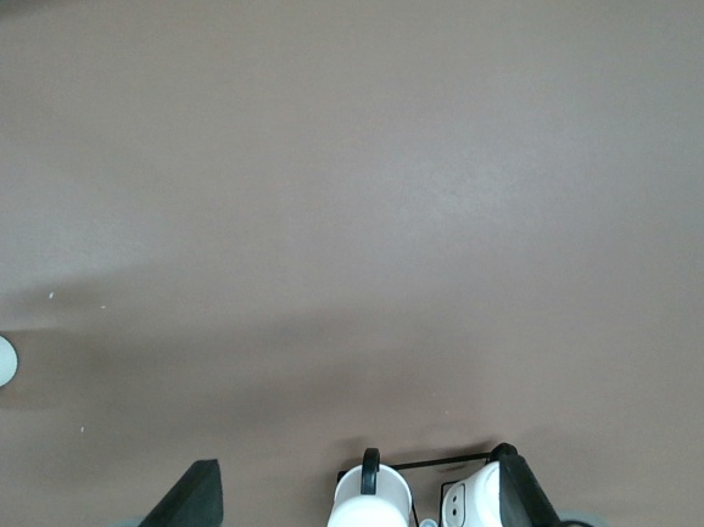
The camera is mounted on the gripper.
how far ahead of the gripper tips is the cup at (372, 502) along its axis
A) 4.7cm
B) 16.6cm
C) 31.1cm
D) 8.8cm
C
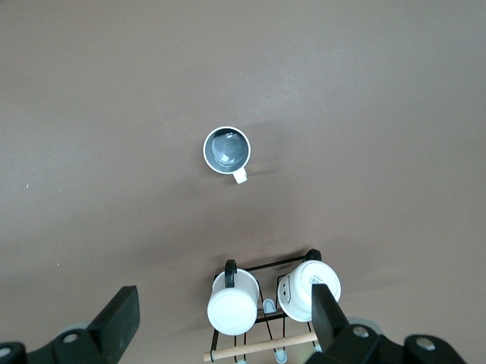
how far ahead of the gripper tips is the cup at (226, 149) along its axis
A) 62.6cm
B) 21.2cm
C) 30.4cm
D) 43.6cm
D
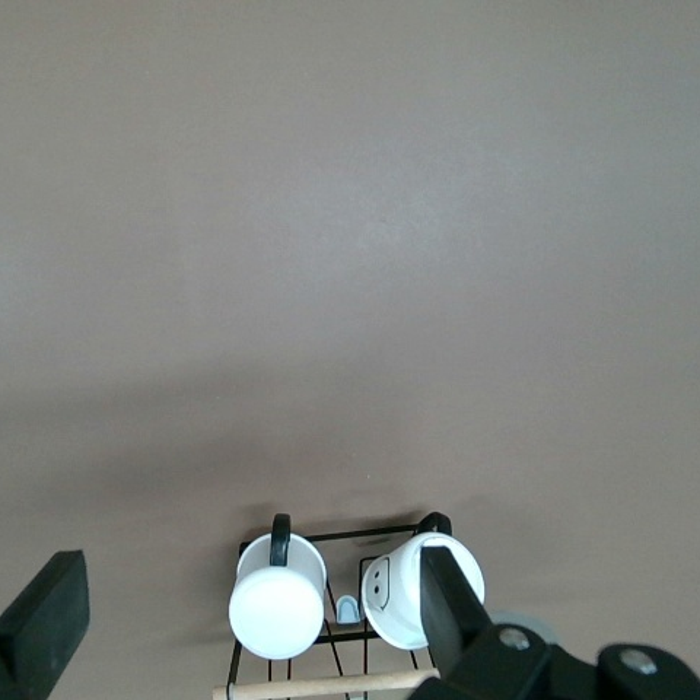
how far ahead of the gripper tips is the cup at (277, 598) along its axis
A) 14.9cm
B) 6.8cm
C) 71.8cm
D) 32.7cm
D
